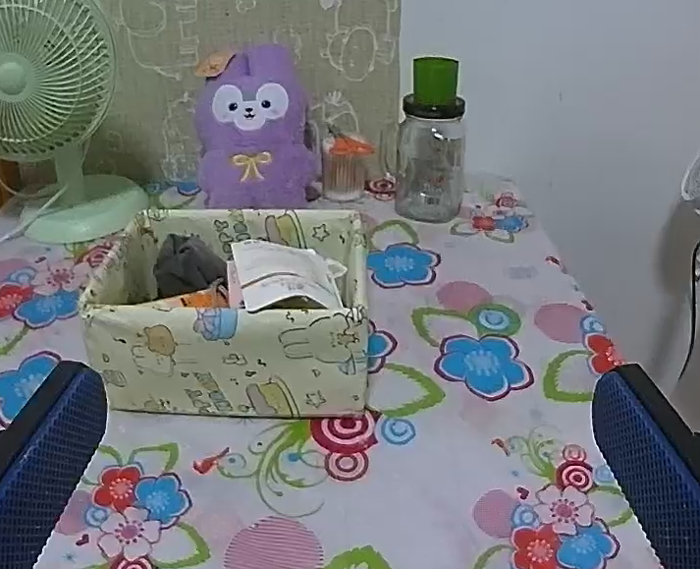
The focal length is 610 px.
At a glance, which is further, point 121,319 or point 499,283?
point 499,283

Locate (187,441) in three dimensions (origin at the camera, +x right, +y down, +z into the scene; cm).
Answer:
(-11.5, 11.5, 41.4)

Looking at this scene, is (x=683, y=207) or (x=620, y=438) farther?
(x=683, y=207)

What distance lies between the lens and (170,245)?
0.49 meters

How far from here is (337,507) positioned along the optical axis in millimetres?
370

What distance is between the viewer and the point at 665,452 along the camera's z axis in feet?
0.28

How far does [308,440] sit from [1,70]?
45.6 centimetres

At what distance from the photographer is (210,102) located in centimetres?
69.1

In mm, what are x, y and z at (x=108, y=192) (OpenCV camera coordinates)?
(-315, -113, 738)

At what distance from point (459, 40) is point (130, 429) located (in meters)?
0.61

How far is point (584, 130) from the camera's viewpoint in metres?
0.80

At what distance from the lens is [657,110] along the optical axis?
788 mm

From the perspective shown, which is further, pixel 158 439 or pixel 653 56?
pixel 653 56

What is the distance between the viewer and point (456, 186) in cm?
69.8

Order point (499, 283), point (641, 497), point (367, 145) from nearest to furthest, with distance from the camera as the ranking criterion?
point (641, 497) → point (499, 283) → point (367, 145)

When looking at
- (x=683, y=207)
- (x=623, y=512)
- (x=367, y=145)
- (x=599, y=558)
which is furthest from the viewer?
(x=683, y=207)

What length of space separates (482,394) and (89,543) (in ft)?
0.99

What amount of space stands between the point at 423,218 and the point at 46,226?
0.46m

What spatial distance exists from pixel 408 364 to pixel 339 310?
129 mm

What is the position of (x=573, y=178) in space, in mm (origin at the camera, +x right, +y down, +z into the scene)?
(331, -150, 842)

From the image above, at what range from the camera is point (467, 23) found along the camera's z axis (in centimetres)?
72.2

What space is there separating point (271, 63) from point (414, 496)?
1.796 feet

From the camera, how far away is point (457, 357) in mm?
498
